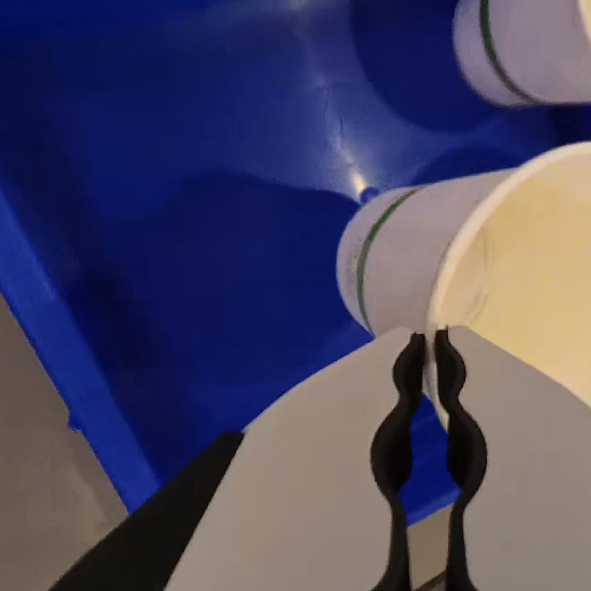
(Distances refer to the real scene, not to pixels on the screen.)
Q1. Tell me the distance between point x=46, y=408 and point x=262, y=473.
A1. ~22.2 centimetres.

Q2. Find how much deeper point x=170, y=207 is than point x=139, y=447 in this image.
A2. ~4.2 centimetres.

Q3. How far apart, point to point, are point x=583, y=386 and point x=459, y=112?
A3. ~18.2 centimetres.

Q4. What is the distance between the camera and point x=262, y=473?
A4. ~8.7 centimetres.

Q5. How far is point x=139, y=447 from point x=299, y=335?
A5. ~9.4 centimetres.

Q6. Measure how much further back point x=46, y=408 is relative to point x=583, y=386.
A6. ~11.7 centimetres.

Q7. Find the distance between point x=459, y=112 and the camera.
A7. ~30.8 centimetres.

